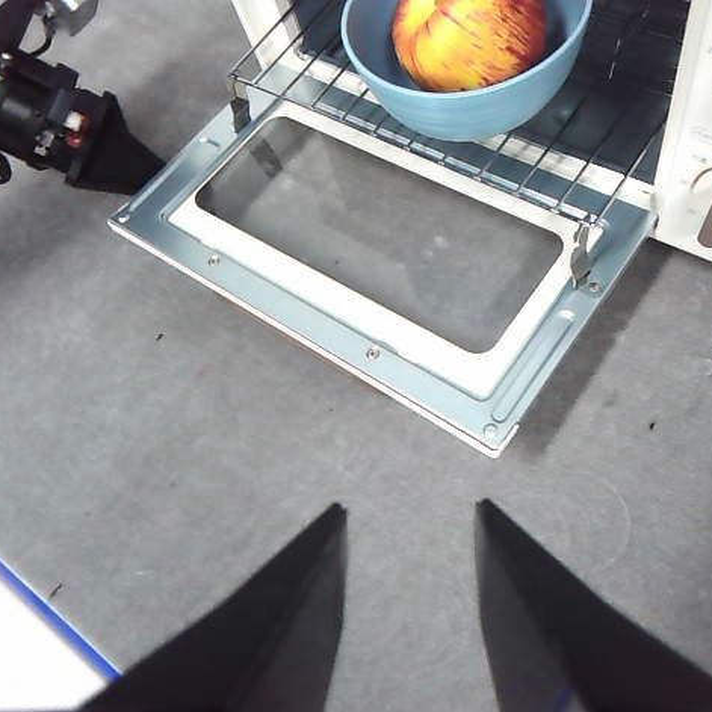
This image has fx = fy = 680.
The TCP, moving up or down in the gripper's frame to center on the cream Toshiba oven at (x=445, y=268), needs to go 3 cm down.
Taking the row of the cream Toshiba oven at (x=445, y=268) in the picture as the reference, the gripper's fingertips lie below it.
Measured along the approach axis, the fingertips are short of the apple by 24 cm.
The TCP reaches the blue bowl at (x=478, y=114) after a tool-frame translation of 3 cm right, 6 cm up and 23 cm forward.
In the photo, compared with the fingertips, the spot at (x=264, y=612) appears lower.
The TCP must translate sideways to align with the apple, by 2 cm right.
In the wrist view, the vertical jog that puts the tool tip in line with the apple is 9 cm up.
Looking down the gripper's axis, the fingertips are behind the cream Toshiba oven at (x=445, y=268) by 31 cm.
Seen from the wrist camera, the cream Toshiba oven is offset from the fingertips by 2 cm right.
